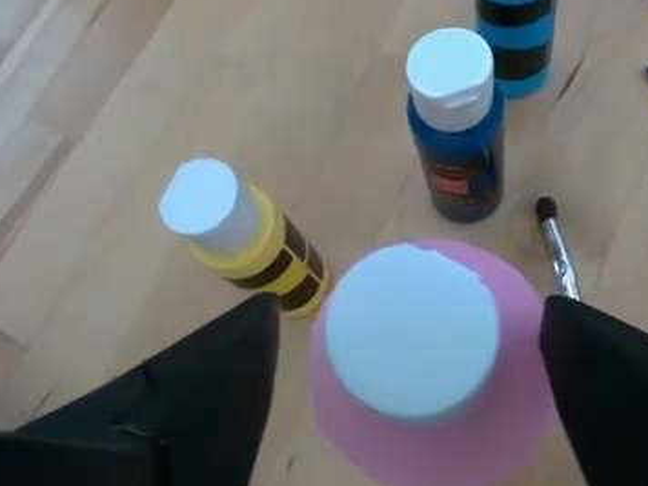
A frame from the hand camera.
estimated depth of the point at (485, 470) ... 0.10 meters
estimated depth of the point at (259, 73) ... 0.32 meters
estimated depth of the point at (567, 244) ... 0.25 meters
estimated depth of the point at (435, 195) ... 0.24 meters
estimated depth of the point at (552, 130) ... 0.27 meters
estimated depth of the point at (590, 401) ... 0.09 meters
